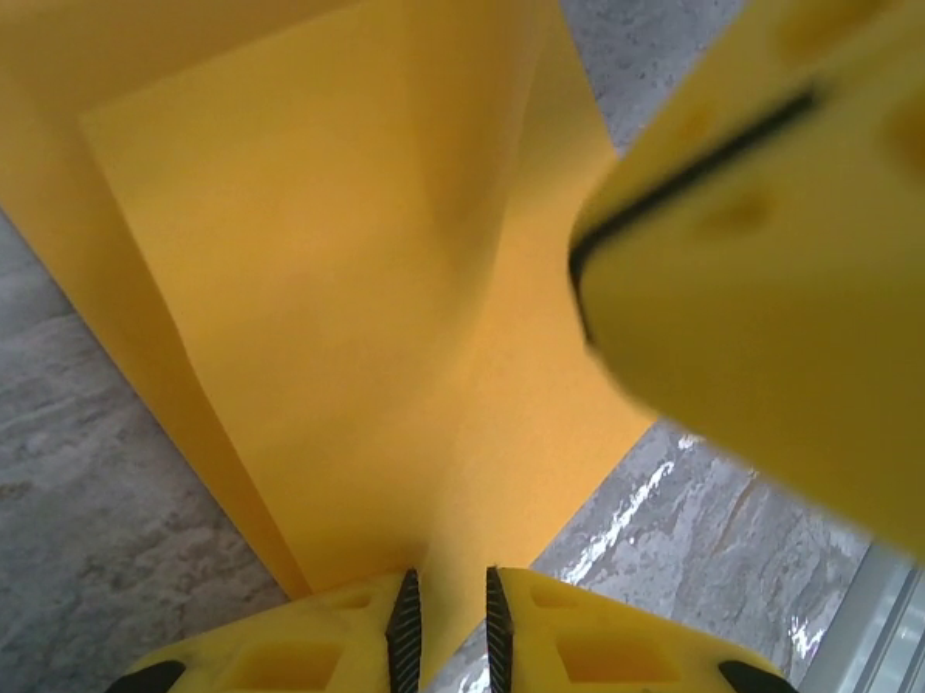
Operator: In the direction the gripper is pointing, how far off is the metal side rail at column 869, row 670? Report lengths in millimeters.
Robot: About 70 millimeters.
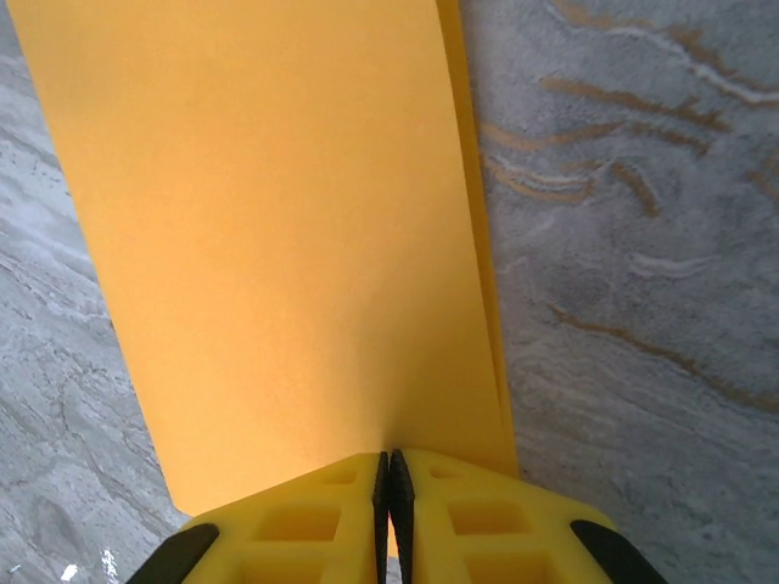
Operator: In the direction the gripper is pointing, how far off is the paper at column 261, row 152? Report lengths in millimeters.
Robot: About 18 millimeters.
